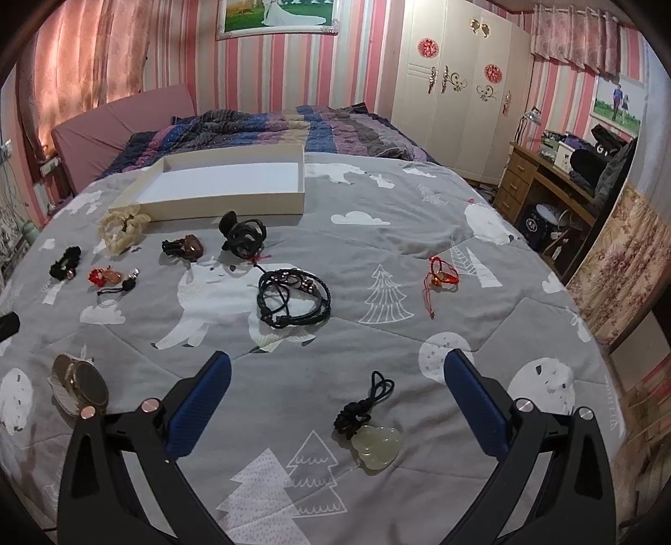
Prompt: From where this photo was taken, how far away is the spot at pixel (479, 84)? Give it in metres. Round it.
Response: 1.8

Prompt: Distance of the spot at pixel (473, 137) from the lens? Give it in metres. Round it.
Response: 2.2

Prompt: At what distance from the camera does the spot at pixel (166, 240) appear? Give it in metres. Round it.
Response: 0.3

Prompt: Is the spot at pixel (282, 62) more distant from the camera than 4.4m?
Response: nope

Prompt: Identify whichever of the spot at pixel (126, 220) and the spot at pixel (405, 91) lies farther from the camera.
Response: spot at pixel (405, 91)

